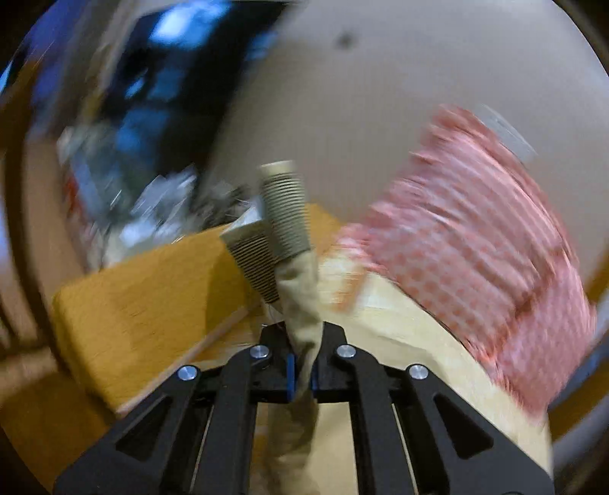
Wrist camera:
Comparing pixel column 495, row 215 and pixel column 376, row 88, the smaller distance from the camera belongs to pixel column 495, row 215.
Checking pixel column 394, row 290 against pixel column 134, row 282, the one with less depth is pixel column 134, row 282.
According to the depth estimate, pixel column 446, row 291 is 16.9 inches from the camera.
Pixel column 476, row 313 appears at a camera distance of 16.0 inches.
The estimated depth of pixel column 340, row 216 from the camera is 25.4 inches.
